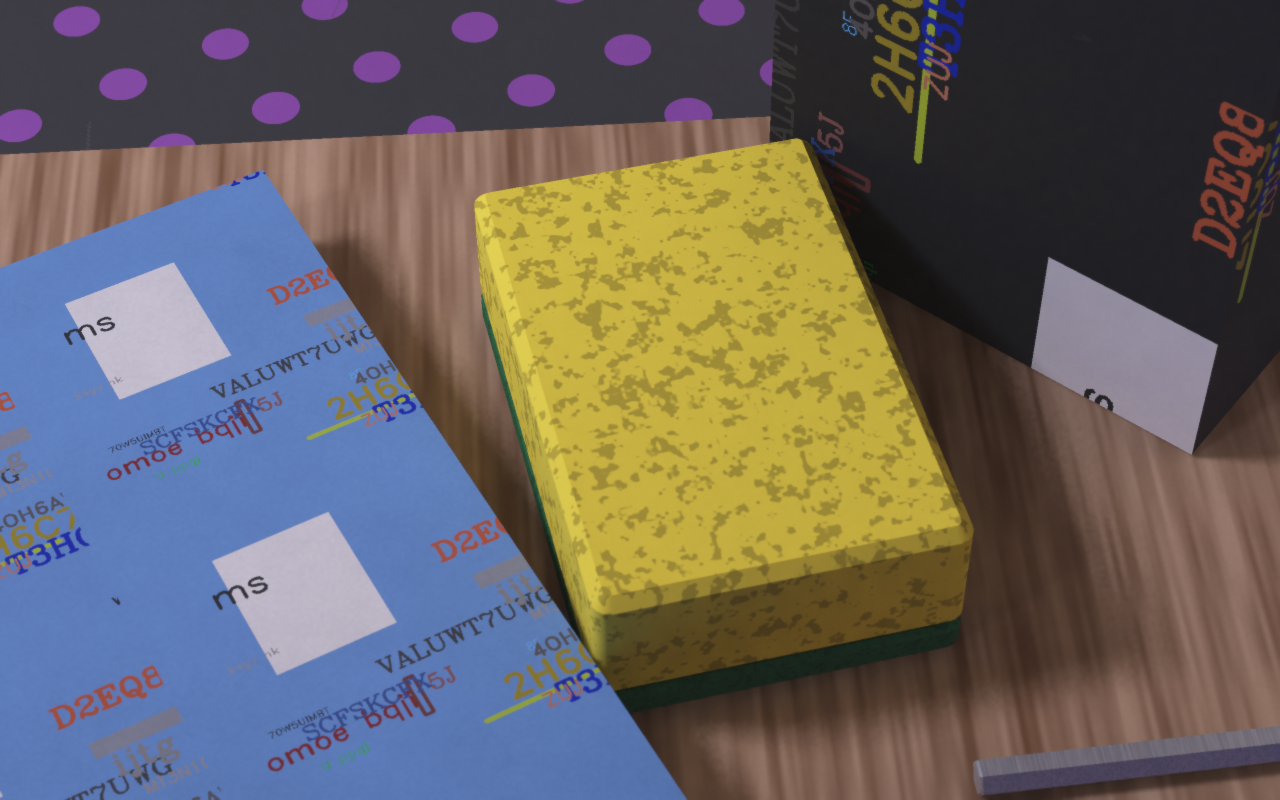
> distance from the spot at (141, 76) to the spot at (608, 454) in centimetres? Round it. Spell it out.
sixteen centimetres
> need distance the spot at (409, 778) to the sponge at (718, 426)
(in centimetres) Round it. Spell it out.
seven centimetres
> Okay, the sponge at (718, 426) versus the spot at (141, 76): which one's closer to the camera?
the sponge at (718, 426)
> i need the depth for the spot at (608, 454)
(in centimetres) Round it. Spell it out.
forty centimetres
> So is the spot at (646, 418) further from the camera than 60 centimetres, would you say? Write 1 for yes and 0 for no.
0
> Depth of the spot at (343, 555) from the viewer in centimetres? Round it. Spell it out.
forty-one centimetres
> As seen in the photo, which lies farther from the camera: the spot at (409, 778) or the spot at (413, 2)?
the spot at (413, 2)
